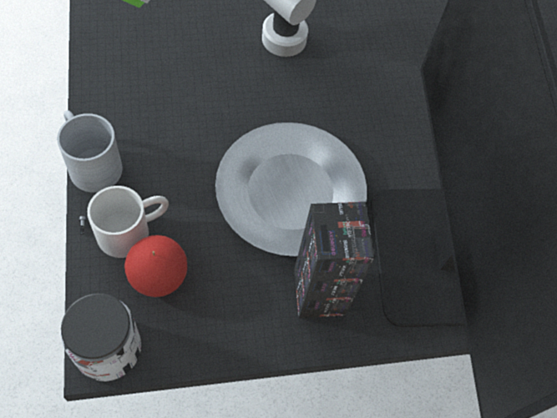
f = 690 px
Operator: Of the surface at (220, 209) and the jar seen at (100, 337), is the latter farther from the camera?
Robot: no
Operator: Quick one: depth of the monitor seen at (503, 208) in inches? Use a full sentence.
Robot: The monitor seen at (503, 208) has a depth from the camera of 30.0 in.
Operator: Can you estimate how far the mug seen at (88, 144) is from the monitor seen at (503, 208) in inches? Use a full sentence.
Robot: Taking depth into account, the monitor seen at (503, 208) and the mug seen at (88, 144) are 24.6 in apart.
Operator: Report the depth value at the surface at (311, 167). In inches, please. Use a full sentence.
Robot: The camera is separated from the surface at (311, 167) by 42.8 in.
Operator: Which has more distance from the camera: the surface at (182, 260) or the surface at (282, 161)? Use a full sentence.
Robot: Looking at the surface at (282, 161) and the surface at (182, 260), the one further back is the surface at (282, 161).
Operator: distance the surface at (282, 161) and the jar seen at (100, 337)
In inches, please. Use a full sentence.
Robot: The distance from the surface at (282, 161) to the jar seen at (100, 337) is 15.9 in.
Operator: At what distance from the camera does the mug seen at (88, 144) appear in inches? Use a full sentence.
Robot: In camera coordinates, the mug seen at (88, 144) has a depth of 41.7 in.
